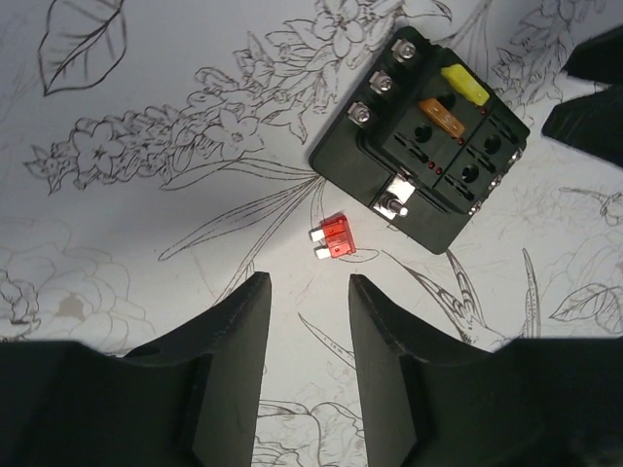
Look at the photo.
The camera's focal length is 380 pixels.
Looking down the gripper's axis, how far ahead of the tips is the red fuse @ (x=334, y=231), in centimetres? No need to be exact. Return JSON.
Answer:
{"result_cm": 4}
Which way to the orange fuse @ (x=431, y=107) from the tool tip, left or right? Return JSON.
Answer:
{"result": "right"}
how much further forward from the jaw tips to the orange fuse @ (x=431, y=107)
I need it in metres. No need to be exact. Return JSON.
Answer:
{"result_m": 0.05}
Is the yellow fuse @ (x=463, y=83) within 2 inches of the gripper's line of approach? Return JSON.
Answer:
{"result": false}
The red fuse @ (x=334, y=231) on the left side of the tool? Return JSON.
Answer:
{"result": false}
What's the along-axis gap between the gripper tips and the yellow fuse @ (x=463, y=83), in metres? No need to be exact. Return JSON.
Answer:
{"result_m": 0.05}
